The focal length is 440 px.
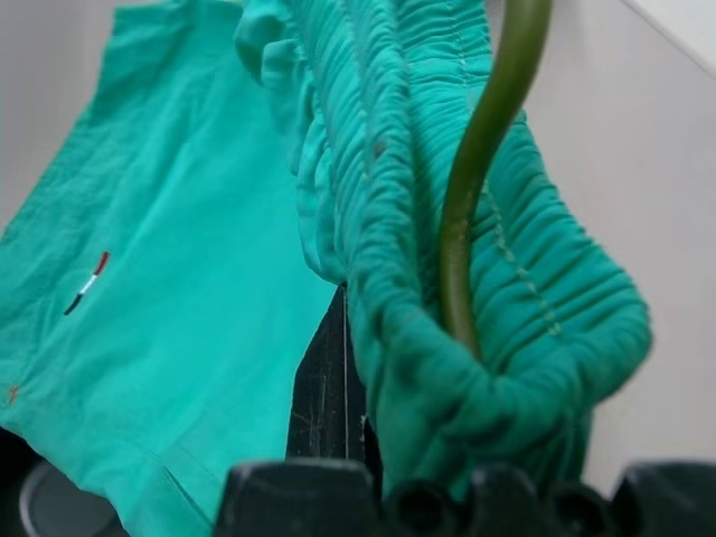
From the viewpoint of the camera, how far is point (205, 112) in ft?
0.856

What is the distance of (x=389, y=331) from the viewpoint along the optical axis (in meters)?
0.076

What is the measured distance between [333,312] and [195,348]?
0.548ft

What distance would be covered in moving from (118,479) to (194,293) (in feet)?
0.309

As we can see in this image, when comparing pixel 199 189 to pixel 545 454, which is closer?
pixel 545 454

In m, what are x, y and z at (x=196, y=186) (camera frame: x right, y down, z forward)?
(-0.090, -0.046, 0.249)

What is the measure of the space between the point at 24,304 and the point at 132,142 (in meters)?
0.109

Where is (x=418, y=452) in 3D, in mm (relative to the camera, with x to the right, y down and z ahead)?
(11, 32, 76)

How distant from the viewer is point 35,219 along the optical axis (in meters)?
0.249

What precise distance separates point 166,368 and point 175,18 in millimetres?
208

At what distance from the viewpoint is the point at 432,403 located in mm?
75

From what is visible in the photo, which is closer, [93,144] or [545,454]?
[545,454]

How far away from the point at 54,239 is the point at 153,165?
7.1cm

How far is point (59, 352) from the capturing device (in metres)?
0.226

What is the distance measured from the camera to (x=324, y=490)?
5.2cm

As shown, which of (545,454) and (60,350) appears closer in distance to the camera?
(545,454)

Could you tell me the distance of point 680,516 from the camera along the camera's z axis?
0.167ft

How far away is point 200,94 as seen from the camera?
26.3 centimetres

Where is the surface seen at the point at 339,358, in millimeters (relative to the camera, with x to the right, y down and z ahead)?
(-3, 16, 78)

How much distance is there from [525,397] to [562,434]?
0.036 ft

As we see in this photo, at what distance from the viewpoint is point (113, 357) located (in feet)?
0.738
